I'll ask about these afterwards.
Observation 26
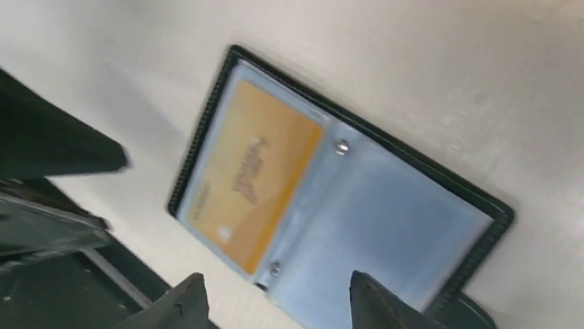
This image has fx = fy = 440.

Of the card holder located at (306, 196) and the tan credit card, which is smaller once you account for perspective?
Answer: tan credit card
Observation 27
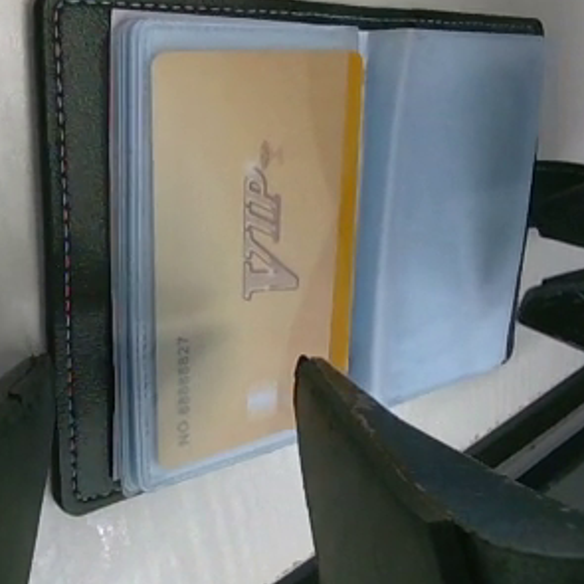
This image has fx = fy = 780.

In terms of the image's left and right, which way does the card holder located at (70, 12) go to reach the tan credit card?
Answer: right
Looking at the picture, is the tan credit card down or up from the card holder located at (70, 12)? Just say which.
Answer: down
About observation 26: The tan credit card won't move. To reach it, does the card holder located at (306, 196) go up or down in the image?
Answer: up
